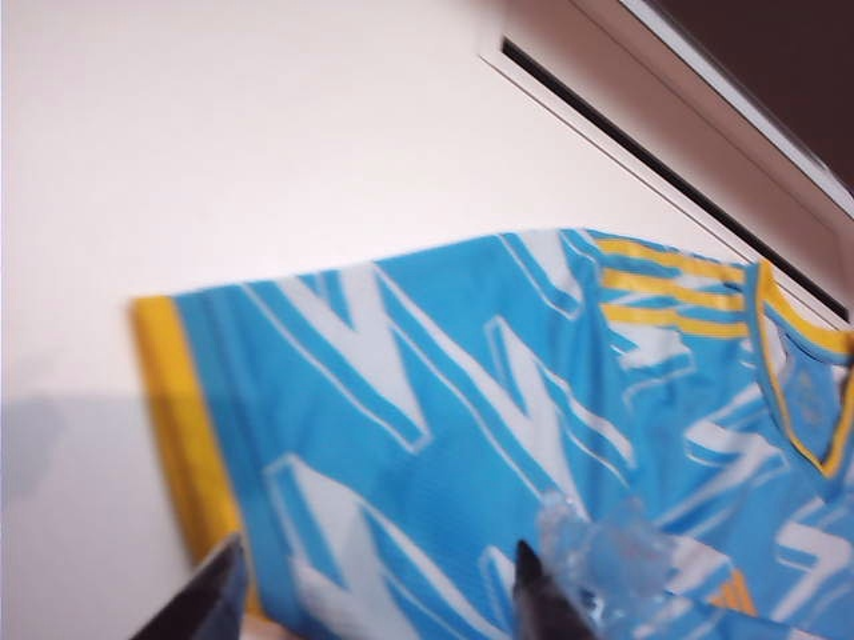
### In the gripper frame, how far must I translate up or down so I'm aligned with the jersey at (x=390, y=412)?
61mm down.

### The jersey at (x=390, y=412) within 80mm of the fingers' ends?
No.

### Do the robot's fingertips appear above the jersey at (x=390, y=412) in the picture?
No.

